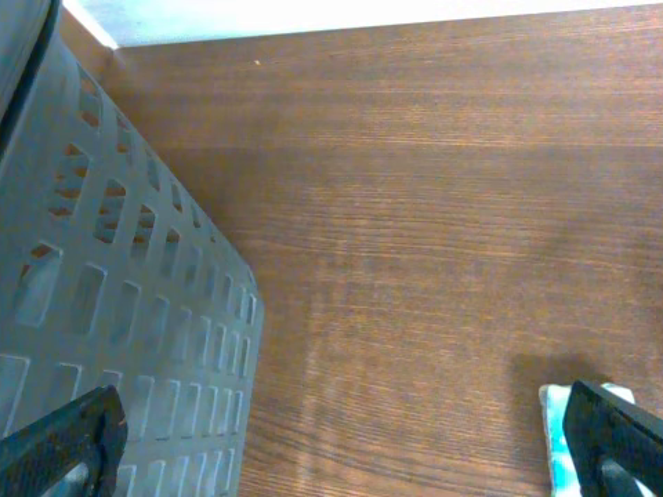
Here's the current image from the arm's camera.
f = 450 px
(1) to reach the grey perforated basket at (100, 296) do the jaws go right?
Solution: no
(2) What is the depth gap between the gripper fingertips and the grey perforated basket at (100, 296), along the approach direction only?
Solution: About 7.1 centimetres along the axis.
